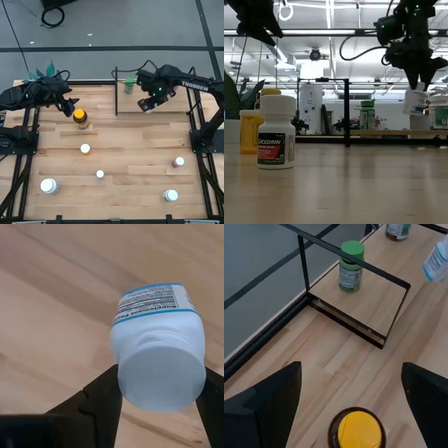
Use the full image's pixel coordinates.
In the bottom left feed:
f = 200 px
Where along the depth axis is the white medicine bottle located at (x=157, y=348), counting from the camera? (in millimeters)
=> 81 millimeters
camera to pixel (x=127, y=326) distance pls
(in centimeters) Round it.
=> 10 centimeters
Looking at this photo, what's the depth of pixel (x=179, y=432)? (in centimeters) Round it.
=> 30 centimeters
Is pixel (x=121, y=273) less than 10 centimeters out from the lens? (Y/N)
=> N
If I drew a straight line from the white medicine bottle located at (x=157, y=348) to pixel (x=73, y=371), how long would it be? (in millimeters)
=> 228 millimeters
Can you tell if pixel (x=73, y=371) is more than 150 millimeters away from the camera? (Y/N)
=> Y
